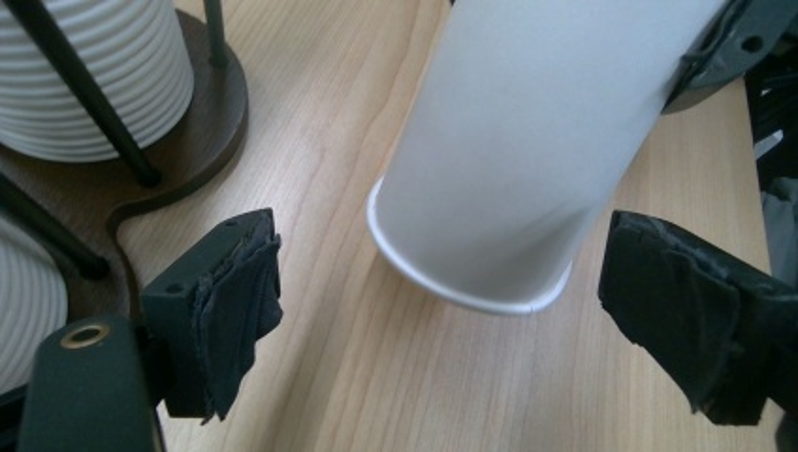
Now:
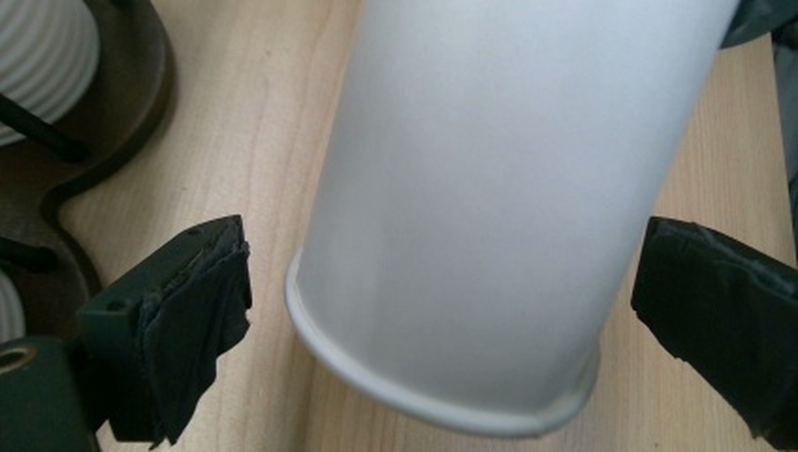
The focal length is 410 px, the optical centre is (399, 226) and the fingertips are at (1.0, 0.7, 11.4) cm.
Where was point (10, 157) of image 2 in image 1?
[95, 172]
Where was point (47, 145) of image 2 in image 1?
[132, 166]
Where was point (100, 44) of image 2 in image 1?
[193, 93]
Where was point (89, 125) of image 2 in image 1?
[166, 157]
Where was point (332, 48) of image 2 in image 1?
[384, 129]
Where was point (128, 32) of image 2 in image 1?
[218, 88]
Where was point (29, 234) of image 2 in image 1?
[92, 242]
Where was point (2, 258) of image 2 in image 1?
[67, 256]
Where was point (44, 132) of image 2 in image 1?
[135, 154]
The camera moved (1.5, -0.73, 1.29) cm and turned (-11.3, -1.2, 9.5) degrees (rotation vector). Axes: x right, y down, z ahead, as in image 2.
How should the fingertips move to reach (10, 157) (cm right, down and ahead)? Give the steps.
Same point in image 1: (95, 172)
Lens distortion: small
Without the rotation = (95, 172) rotated by (11.3, 1.2, -9.5) degrees = (87, 141)
Disparity in x = 87 - 10 = 77 px
Pixels from centre = 87 - 399 = -312 px
Depth = (focal length * move right - pixels from centre * move ahead) / disparity = (410 * 1.5 - (-312) * 1.29) / 77 = (615 - (-402.48)) / 77 = 1017.48 / 77 = 13.2 cm
Right of the camera = (x - centre x) * depth / focal length = (10 - 399) * 13.2 / 410 = -12.5 cm
Down from the camera = (y - centre y) * depth / focal length = (157 - 226) * 13.2 / 410 = -2.2 cm
From the fingertips = (right, down, depth) - fingertips = (-12.5, -2.2, 13.2) - (1.0, 0.7, 11.4) = (-13.5, -2.9, 1.8) cm
If I closed now, would that point be between the fingertips? no
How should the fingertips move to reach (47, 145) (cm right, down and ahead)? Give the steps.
Same point in image 1: (132, 166)
Lens distortion: small
Without the rotation = (132, 166) rotated by (11.3, 1.2, -9.5) degrees = (121, 128)
Disparity in x = 121 - 47 = 74 px
Pixels from centre = 121 - 399 = -278 px
Depth = (focal length * move right - pixels from centre * move ahead) / disparity = (410 * 1.5 - (-278) * 1.29) / 74 = (615 - (-358.62)) / 74 = 973.62 / 74 = 13.2 cm
Right of the camera = (x - centre x) * depth / focal length = (47 - 399) * 13.2 / 410 = -11.3 cm
Down from the camera = (y - centre y) * depth / focal length = (145 - 226) * 13.2 / 410 = -2.6 cm
From the fingertips = (right, down, depth) - fingertips = (-11.3, -2.6, 13.2) - (1.0, 0.7, 11.4) = (-12.3, -3.3, 1.8) cm
If I closed now, would that point be between the fingertips? no
